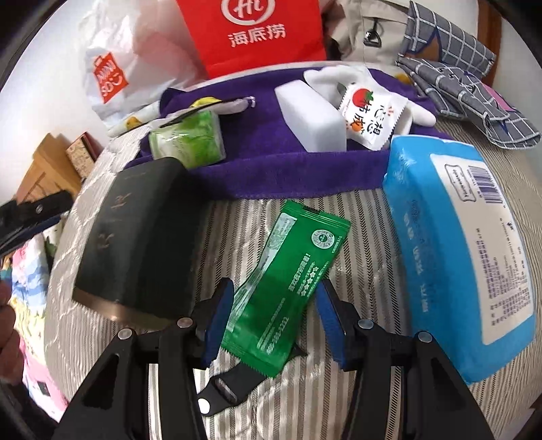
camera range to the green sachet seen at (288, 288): 136mm
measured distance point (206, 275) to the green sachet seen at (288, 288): 65mm
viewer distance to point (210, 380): 115mm
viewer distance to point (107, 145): 340mm
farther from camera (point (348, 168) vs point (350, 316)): point (348, 168)
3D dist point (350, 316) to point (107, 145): 551mm
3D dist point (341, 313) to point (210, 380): 108mm
